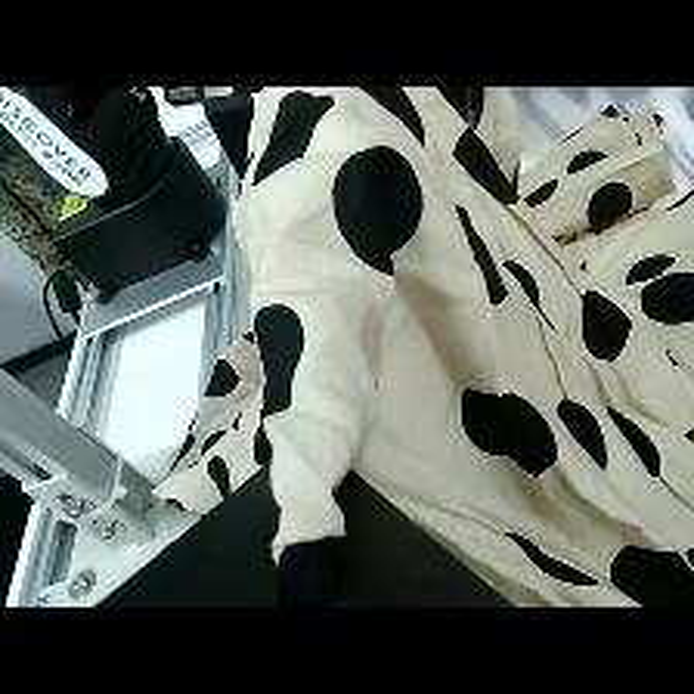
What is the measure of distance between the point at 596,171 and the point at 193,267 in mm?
322

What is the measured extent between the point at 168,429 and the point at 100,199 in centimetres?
20.3

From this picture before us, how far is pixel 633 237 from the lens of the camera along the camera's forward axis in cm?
39.7

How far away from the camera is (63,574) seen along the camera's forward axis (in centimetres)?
48.8

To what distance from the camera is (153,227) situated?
59.2 cm

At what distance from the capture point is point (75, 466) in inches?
15.95

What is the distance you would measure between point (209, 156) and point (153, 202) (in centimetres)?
21.9

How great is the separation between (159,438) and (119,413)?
0.06 metres

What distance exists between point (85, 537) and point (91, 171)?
10.64 inches

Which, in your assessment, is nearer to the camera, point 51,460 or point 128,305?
point 51,460

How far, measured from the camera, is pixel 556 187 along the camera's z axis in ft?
1.49

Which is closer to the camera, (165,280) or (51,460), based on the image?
(51,460)

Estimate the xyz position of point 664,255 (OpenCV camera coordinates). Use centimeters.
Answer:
(19.3, -6.9, 37.9)

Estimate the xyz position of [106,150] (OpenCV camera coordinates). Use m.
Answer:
(-0.149, -0.180, 0.545)

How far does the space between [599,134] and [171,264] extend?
1.142 feet

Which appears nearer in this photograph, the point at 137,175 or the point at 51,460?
the point at 51,460

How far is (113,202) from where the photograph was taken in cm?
57.9

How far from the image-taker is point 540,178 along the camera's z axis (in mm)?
470

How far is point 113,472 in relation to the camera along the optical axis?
43.2 cm

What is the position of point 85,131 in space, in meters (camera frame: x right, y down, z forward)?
(-0.161, -0.188, 0.529)

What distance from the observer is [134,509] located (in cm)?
44.3
